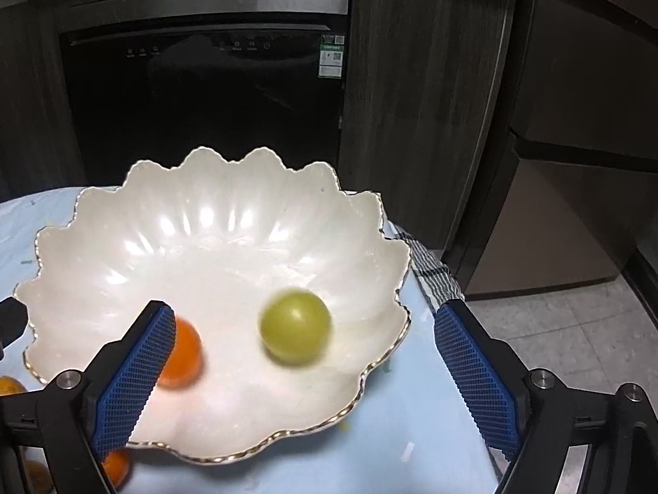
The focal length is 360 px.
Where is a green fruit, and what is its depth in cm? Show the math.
Pixel: (294, 322)
Opposite edges: (259, 327), (331, 327)
Size in the image = 331 - 259 = 72 px
Physical size: about 4.5 cm
Depth = focal length * physical size / size in the image = 360 * 4.5 / 72 = 22.5 cm
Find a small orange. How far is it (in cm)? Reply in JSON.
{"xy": [183, 367], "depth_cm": 19.8}
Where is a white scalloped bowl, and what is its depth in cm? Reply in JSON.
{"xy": [209, 234], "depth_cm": 33.7}
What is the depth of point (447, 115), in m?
0.707
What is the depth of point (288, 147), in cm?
74.3
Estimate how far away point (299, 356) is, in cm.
21.7
